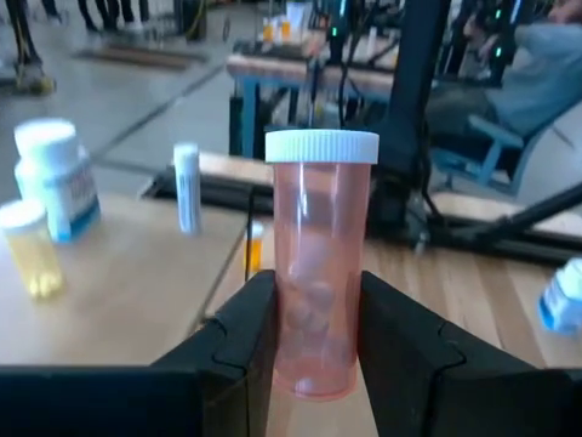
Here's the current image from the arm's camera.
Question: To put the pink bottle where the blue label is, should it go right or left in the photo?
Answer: left

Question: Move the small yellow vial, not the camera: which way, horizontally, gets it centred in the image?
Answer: right

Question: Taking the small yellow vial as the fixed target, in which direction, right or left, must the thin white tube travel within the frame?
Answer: left

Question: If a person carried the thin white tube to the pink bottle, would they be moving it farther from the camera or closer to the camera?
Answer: closer

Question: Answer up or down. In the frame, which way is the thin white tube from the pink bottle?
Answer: up

